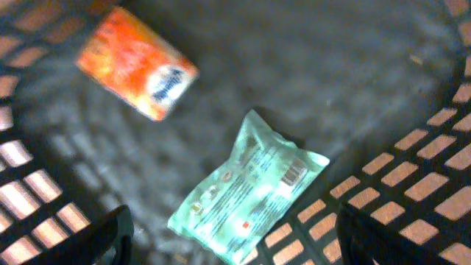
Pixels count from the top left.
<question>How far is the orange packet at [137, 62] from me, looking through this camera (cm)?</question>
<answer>17.4</answer>
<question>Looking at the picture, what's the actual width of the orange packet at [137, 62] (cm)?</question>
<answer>7.6</answer>
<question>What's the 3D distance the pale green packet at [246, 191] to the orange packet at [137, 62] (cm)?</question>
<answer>13.1</answer>
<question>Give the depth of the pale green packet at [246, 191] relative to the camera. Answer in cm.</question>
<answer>20.0</answer>
